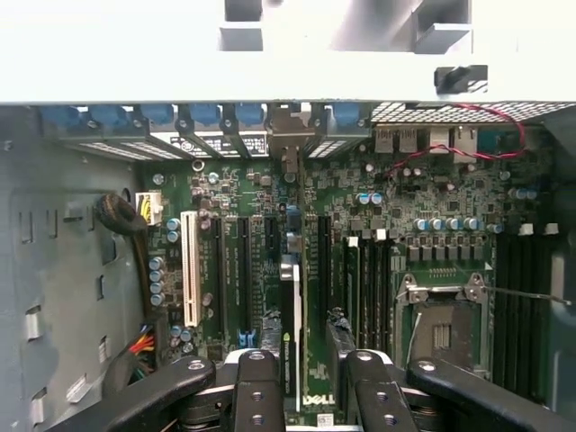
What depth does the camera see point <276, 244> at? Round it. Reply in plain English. Somewhere near 11 inches.
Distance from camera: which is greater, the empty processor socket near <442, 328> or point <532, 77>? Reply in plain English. The empty processor socket near <442, 328> is deeper.
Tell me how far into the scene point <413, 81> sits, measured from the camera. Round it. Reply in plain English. It's 5 inches away.
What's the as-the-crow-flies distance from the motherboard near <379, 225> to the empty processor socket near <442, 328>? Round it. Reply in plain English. It comes to 4 inches.
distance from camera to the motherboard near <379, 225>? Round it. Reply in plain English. Close to 11 inches.
